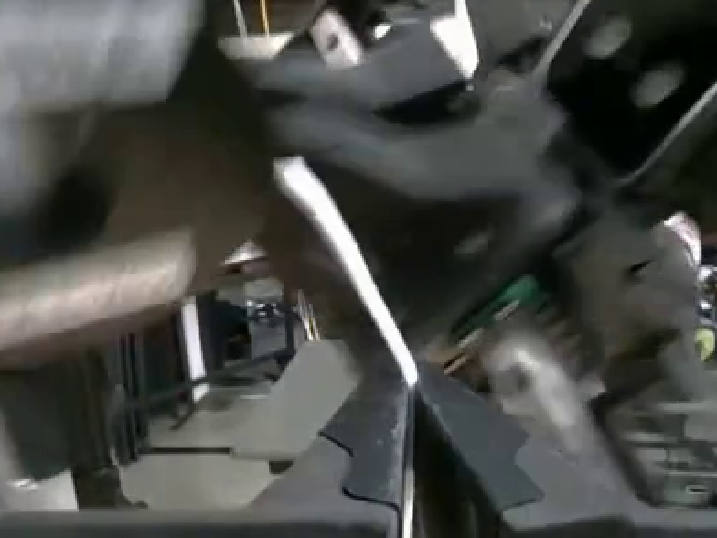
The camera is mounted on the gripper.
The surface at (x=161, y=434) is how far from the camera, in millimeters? 3171 millimeters.
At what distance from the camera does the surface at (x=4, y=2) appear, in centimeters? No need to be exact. 7 centimeters.
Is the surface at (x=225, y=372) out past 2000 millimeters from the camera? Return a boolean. True
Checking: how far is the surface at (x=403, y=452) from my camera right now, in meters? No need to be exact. 0.07 meters.
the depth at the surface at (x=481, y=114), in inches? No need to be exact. 5 inches.
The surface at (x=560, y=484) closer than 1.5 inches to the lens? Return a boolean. False
